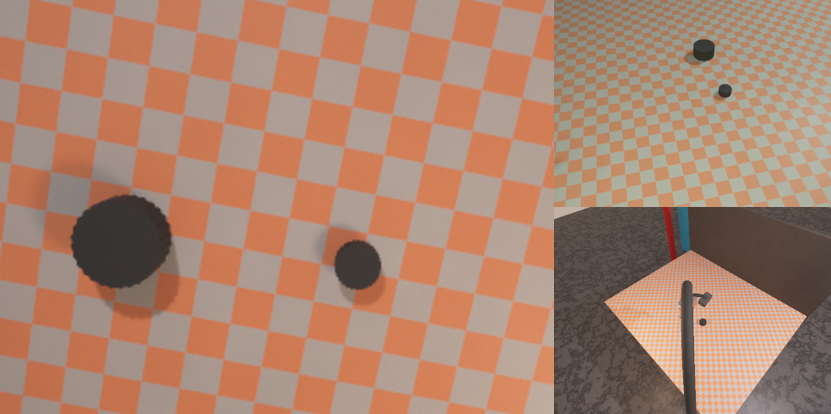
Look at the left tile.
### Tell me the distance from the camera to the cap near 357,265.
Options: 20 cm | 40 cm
40 cm

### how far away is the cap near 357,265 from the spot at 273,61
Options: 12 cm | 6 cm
12 cm

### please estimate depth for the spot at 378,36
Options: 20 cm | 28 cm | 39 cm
39 cm

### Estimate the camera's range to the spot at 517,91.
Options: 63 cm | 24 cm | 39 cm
39 cm

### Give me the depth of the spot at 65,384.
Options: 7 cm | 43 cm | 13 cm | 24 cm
43 cm

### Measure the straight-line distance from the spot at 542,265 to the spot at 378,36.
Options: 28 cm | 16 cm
16 cm

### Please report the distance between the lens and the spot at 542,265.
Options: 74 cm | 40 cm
40 cm

